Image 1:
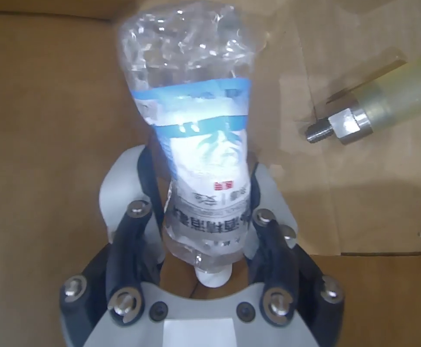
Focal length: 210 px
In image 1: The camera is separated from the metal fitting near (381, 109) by 10.1 cm.
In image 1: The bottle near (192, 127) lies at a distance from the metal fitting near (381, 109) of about 9.6 cm.
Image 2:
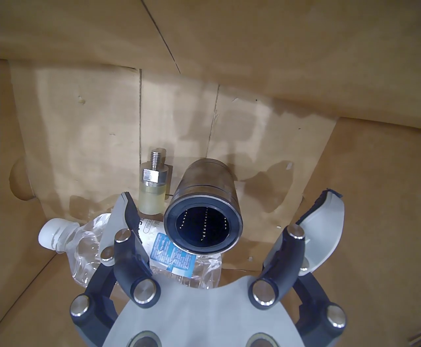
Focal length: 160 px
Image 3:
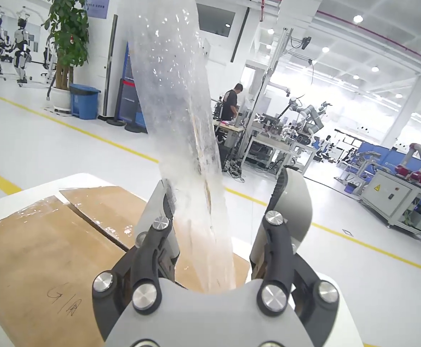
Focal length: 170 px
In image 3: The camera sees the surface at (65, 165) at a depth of 165.5 cm.
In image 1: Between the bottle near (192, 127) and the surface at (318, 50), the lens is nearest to the bottle near (192, 127).
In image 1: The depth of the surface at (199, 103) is 8.1 cm.
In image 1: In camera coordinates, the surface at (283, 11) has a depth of 10.5 cm.
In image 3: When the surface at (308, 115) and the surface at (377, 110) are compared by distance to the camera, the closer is the surface at (308, 115).
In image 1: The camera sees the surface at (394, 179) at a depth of 12.6 cm.
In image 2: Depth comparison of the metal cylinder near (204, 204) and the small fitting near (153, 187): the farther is the small fitting.
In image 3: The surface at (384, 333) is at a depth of 104.9 cm.
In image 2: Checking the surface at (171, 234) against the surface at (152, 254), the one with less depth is the surface at (171, 234).
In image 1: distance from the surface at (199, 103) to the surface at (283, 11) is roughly 7.6 cm
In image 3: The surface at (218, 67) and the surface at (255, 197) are 457.2 cm apart.
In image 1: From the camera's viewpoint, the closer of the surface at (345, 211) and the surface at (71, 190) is the surface at (71, 190).
